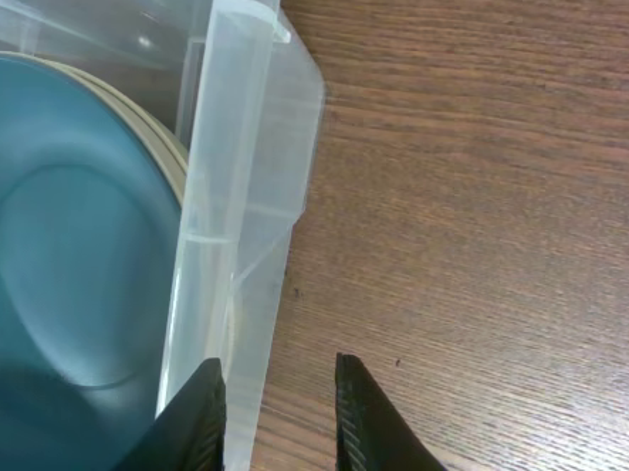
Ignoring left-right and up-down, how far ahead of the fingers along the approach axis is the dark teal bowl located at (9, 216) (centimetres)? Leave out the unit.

15.0

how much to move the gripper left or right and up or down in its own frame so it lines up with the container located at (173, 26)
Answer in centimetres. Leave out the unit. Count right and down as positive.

[-4.8, -6.1]

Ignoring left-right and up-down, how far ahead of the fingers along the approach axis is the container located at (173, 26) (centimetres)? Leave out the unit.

17.5

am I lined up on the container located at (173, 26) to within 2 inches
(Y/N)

N

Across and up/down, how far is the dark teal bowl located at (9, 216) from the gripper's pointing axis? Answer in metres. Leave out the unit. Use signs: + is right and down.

[-0.140, 0.032]

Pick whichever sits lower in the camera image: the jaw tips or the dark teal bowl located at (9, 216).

the jaw tips

